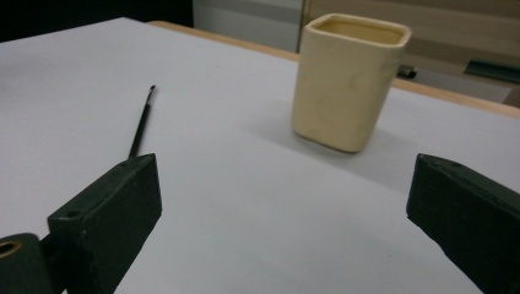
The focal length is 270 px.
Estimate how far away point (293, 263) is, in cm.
17.2
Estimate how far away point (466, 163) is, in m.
0.26
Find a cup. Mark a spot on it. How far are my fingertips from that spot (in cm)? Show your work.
Where the fingertips would meet: at (280, 162), depth ~ 11.2 cm
Cup: at (352, 45), depth ~ 20.2 cm
Ahead = object depth - fingertip depth = 20.2 - 11.2 = 9.0 cm
Right of the fingertips ~ 6.2 cm
Down from the fingertips ~ -8.3 cm
Distance = sqrt(ahead**2 + right**2 + down**2) = sqrt(9.0**2 + 6.2**2 + (-8.3)**2) = 13.7 cm
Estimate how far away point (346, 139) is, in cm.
24.8
